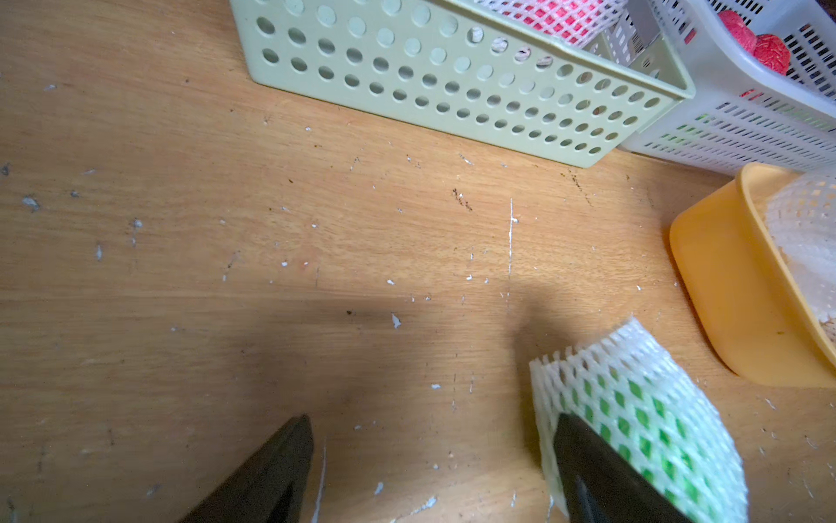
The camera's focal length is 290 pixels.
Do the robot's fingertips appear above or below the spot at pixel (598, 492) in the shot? Above.
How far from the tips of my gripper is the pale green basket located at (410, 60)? 6.8 inches.
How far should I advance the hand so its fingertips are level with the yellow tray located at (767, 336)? 3.6 inches.
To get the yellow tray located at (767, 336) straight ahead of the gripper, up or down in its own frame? Down.
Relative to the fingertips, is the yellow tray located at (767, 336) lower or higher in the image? Higher.
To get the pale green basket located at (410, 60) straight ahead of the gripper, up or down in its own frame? Up.
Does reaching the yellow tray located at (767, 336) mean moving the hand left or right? Right.
